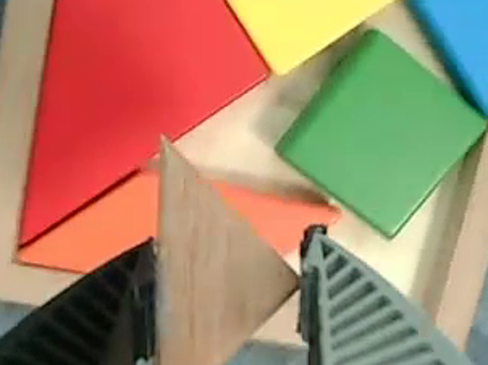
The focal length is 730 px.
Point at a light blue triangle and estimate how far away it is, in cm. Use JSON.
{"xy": [483, 5], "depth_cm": 16.3}
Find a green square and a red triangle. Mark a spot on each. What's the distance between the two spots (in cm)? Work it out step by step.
Green square: pixel (382, 131), depth ≈ 16.5 cm
Red triangle: pixel (125, 37), depth ≈ 15.7 cm
Difference in the image plane ≈ 6.1 cm
Depth difference = 16.5 − 15.7 = 0.8 cm
Total distance = √(difference in the image plane² + depth difference²) = √(6.1² + 0.8²) = 6.2 cm
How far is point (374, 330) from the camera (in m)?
0.100
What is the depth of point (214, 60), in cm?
15.9
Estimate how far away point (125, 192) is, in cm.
16.4
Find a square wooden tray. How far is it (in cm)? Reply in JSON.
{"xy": [29, 78], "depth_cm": 15.9}
